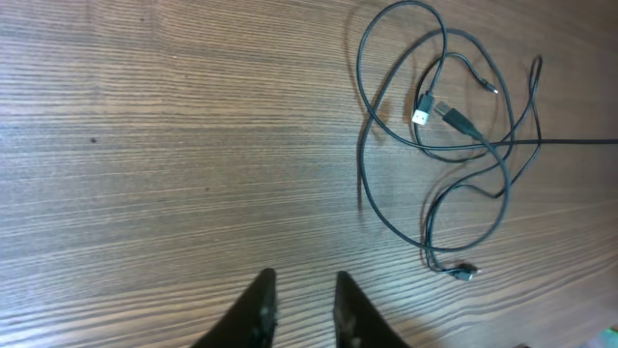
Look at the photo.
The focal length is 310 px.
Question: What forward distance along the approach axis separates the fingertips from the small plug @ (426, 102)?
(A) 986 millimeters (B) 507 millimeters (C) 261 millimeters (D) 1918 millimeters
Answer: C

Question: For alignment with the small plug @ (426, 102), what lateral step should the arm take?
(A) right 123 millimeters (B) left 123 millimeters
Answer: A

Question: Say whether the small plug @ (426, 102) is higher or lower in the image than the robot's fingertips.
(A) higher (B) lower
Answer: A

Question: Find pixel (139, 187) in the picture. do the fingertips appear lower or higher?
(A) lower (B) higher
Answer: A

